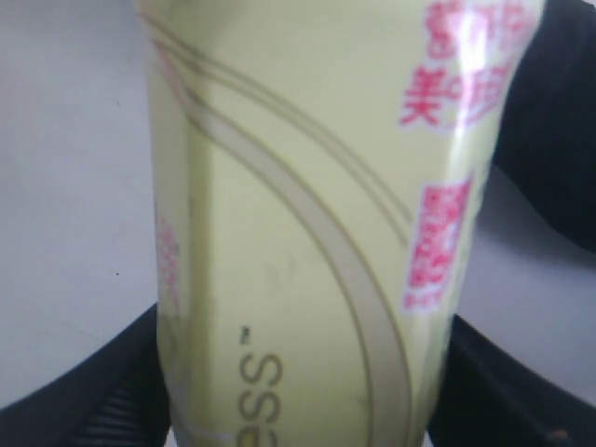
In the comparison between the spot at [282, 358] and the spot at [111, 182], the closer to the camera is the spot at [282, 358].
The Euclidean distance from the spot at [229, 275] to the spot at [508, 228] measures 35.7 cm.
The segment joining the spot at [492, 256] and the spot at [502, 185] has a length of 5.9 cm.
